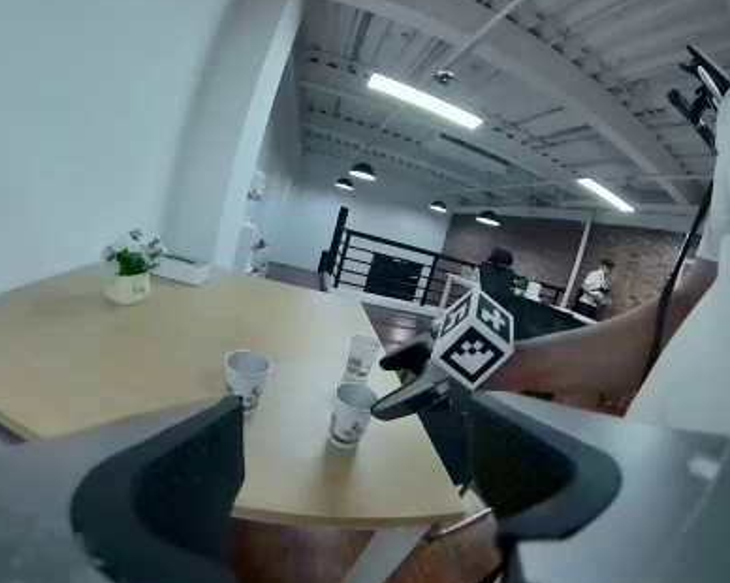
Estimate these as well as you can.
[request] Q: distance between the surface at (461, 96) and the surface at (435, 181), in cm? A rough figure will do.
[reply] 183 centimeters
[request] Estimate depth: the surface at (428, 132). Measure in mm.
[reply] 4060 millimeters
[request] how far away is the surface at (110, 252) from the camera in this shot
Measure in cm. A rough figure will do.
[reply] 53 centimeters
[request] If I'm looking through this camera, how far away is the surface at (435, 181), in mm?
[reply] 4620 millimeters
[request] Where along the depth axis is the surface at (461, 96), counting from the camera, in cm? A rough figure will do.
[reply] 283 centimeters
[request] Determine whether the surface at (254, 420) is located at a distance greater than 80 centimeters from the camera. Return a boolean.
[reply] false
